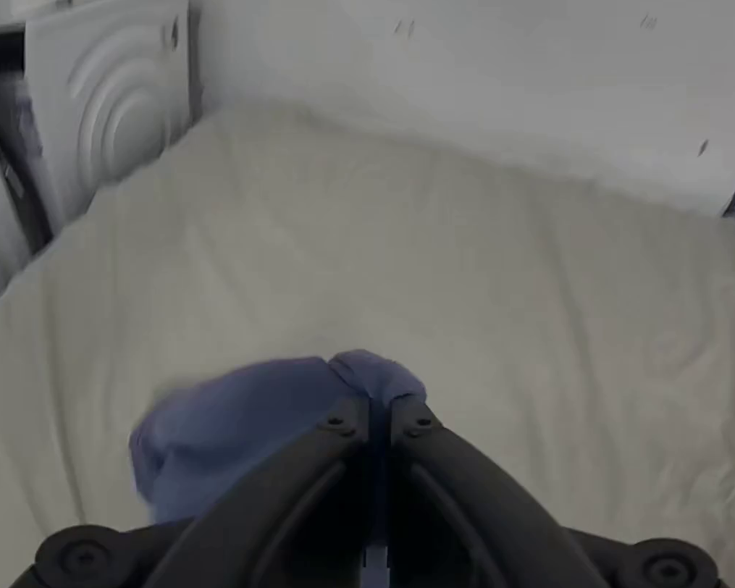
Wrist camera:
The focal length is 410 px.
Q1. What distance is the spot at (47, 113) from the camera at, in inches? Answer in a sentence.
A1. The camera is separated from the spot at (47, 113) by 22.2 in.

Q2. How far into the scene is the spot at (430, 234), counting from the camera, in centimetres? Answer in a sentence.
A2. In this image, the depth of the spot at (430, 234) is roughly 72.6 cm.

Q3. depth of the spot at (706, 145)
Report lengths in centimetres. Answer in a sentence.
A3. The spot at (706, 145) lies at roughly 91.7 cm from the camera.

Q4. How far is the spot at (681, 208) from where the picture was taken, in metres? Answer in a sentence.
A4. The depth of the spot at (681, 208) is 1.072 m.

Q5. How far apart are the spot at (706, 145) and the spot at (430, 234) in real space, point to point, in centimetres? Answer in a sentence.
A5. The segment joining the spot at (706, 145) and the spot at (430, 234) has a length of 100.2 cm.

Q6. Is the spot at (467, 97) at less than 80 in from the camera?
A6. yep

